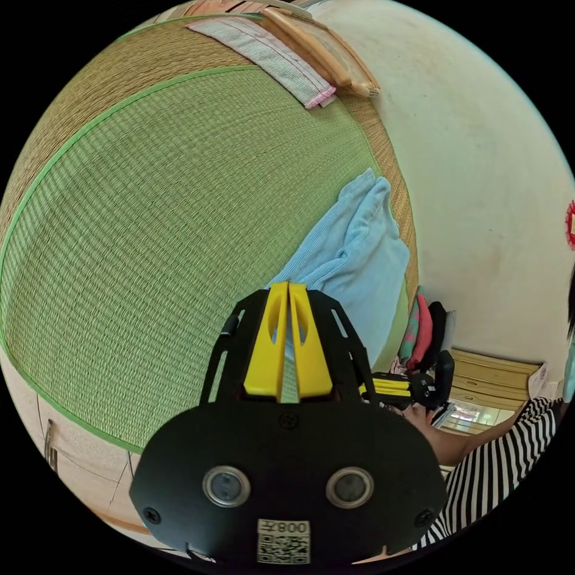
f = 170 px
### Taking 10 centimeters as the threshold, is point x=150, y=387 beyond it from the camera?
Yes

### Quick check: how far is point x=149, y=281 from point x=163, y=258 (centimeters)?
2.6

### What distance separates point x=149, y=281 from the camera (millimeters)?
134

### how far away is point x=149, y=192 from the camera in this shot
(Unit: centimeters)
11.9

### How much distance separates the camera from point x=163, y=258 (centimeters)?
14.1

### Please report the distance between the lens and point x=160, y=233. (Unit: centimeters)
13.6

